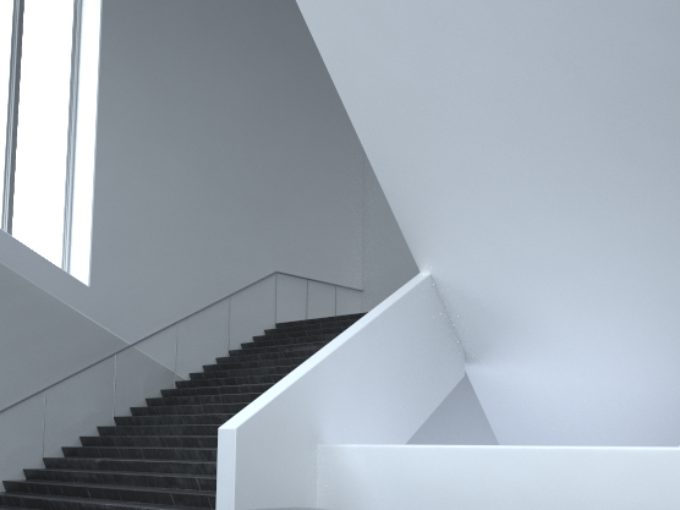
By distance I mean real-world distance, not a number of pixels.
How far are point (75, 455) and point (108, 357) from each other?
1.96 metres

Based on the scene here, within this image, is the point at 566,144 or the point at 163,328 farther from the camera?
the point at 163,328

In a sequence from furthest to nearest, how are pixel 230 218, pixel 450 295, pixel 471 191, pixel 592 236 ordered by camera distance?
1. pixel 230 218
2. pixel 450 295
3. pixel 471 191
4. pixel 592 236

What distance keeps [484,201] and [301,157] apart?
10.6 metres

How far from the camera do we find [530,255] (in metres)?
14.4

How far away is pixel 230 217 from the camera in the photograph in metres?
22.1

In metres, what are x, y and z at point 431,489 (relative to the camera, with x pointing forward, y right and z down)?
(11.44, 0.97, 2.50)

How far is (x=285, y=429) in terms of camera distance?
12310mm

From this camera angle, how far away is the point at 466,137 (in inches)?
528

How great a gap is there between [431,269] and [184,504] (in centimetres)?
555

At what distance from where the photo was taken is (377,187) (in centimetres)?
2603

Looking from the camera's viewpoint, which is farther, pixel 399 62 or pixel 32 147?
pixel 32 147

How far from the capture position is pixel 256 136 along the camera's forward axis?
75.6 feet

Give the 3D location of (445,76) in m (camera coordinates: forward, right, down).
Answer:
(12.76, 1.25, -2.10)

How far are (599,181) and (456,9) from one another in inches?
100

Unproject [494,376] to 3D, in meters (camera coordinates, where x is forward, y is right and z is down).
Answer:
(18.04, 2.60, 2.04)

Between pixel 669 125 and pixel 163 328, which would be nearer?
pixel 669 125

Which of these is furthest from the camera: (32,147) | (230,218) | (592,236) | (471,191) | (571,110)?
(230,218)

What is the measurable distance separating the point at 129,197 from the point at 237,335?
3.84m

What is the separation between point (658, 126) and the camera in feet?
35.9

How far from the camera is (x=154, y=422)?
18070mm

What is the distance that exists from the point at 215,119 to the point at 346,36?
8.86 metres

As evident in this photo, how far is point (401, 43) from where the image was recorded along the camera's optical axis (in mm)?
12865
